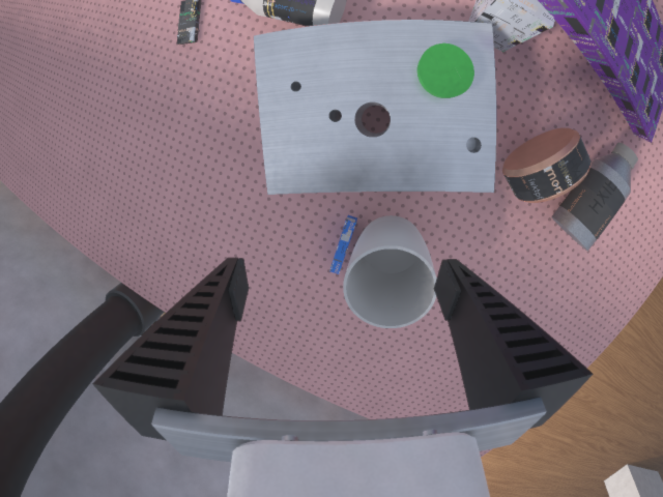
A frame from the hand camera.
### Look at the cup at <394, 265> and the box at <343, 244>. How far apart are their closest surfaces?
0.3 in.

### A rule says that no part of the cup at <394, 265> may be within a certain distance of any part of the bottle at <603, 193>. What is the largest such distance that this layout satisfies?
5.6 in.

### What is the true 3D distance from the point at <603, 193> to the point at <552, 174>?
3.5 in.

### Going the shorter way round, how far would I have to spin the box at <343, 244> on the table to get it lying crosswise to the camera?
74°.

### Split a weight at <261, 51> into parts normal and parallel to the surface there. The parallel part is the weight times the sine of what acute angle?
0°.

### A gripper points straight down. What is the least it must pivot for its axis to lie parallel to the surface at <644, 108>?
59°.

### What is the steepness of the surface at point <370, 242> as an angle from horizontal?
89°.

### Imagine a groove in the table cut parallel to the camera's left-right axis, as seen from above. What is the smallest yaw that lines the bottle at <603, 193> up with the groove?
58°.

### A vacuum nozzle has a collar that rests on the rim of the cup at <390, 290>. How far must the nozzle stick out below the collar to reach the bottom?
3.7 in.

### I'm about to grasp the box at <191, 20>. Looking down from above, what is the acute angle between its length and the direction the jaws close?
87°.

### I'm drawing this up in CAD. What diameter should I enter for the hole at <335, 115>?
0.4 in.

